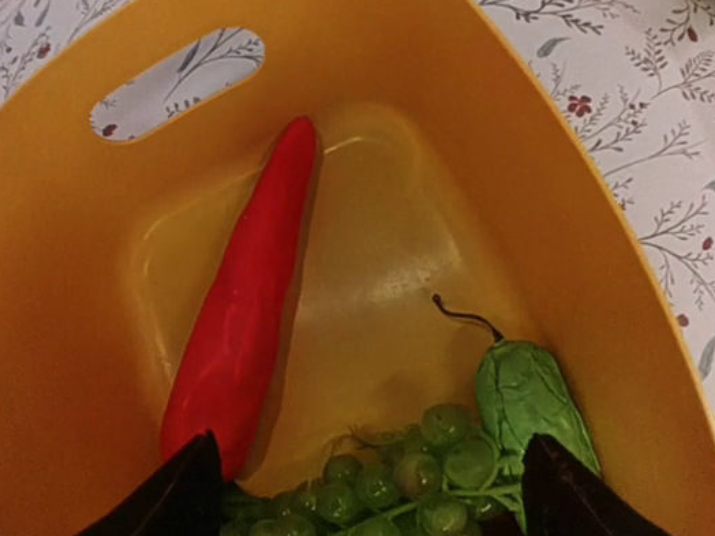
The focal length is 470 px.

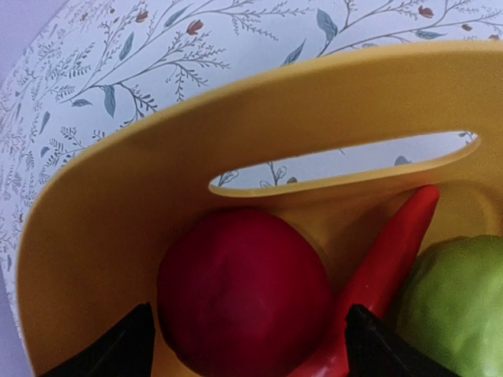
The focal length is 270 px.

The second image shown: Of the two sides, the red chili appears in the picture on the right.
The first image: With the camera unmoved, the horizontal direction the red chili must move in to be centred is right.
